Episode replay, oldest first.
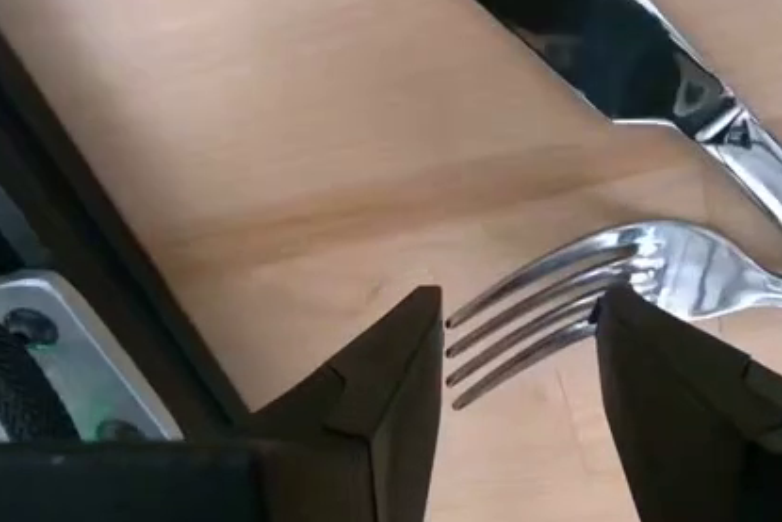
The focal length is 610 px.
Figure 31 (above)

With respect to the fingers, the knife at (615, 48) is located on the right.
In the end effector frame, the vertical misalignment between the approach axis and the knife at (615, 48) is 0.046m up.
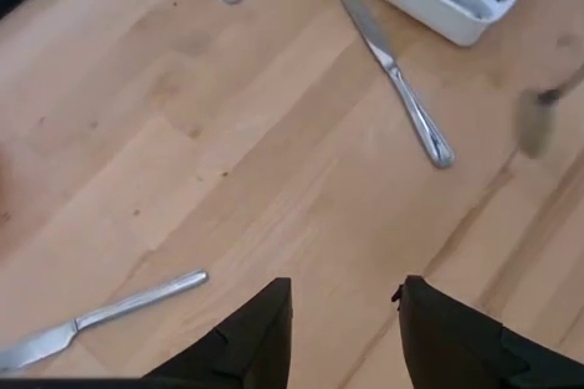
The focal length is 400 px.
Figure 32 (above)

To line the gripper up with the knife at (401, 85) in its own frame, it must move 0.053m up.
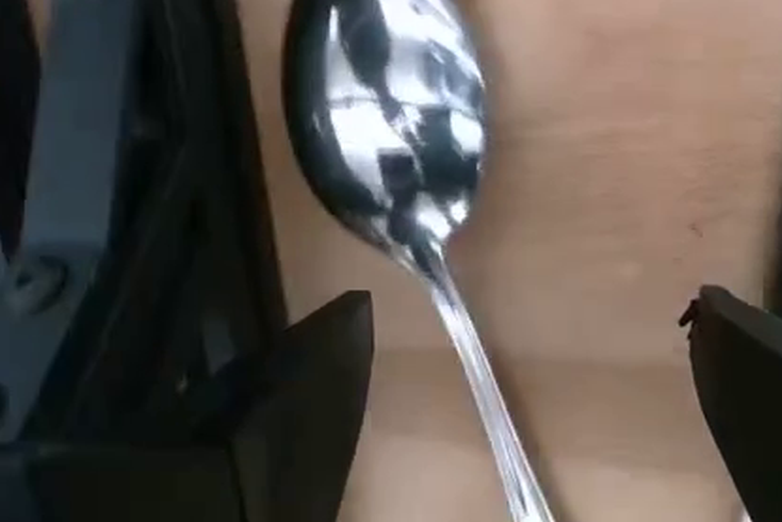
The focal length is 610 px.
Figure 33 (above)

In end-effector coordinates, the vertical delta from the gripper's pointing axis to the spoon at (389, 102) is 0.036m up.
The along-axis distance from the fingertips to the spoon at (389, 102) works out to 0.015m.
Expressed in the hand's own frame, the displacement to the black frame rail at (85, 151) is 0.071m left, 0.032m up and 0.003m back.
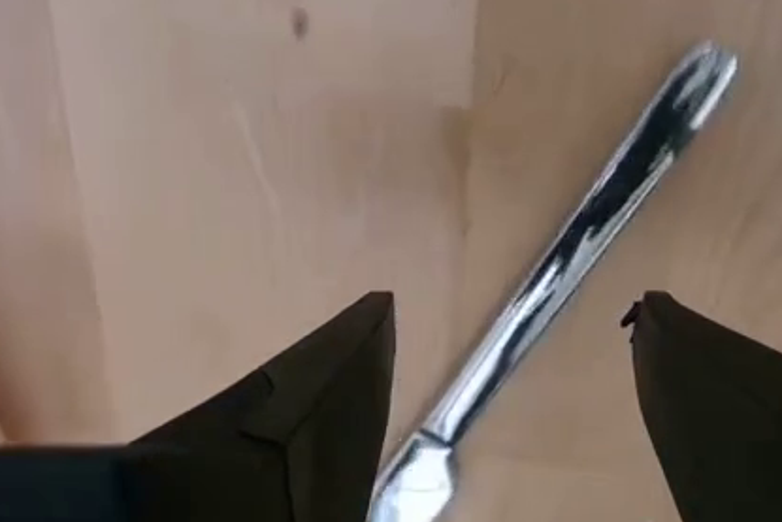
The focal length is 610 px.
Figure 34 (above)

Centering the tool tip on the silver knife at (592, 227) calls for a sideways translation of 0.018m right.
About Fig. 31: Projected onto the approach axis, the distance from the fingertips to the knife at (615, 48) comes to 0.016m.
